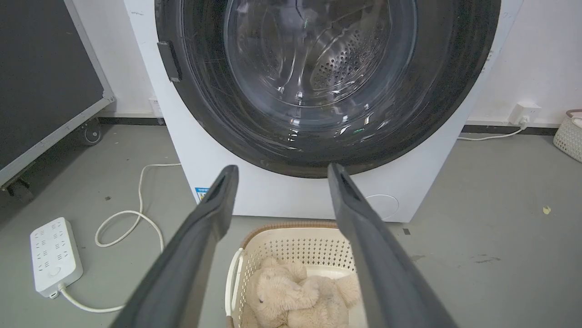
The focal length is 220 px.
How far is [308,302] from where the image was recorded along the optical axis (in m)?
0.380

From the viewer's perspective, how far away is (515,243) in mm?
587

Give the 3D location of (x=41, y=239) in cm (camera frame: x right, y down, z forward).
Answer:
(-70.6, 23.0, 59.5)

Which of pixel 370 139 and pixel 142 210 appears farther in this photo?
pixel 142 210

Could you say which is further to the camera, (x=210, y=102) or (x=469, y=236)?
(x=469, y=236)

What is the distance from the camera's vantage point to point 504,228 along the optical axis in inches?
24.75

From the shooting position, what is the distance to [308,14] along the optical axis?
35.9 cm

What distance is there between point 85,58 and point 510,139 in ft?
6.172

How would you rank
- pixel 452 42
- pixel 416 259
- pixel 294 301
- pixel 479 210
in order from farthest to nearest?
pixel 479 210, pixel 416 259, pixel 294 301, pixel 452 42

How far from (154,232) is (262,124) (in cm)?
48.5

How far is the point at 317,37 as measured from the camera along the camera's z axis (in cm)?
38.0

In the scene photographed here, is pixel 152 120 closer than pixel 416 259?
No

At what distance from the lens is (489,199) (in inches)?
28.04

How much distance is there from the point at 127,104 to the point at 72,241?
2.304ft

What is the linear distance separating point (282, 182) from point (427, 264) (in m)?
0.428

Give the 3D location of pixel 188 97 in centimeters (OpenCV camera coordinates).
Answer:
(-17.5, -10.7, 38.9)

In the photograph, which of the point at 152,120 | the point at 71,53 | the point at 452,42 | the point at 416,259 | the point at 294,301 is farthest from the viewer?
the point at 152,120

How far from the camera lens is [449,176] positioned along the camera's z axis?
2.638 ft

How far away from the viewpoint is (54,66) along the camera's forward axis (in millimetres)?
762

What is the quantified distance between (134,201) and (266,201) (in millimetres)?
477

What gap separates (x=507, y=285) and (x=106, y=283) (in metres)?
0.986

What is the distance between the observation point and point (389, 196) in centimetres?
55.4

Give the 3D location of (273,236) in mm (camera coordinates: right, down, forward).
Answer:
(-34, 171, 487)
